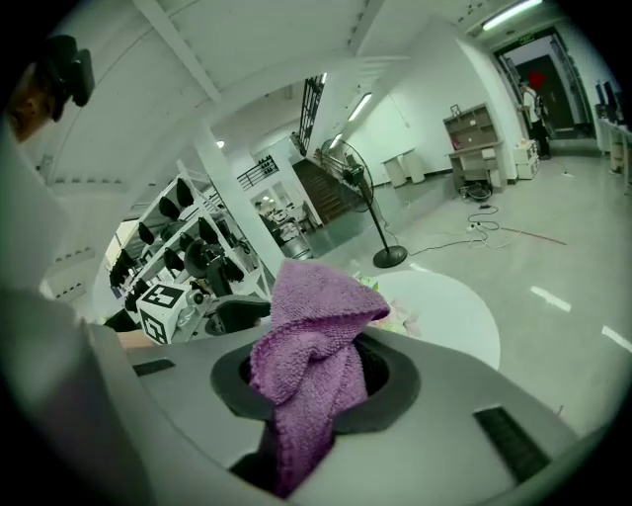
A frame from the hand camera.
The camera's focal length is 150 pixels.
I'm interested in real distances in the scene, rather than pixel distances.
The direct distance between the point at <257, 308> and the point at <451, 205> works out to 2.84 metres.
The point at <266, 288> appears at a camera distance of 1.65 metres.
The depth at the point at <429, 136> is 2.21 metres.
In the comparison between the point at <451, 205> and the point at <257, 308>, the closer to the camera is the point at <257, 308>.
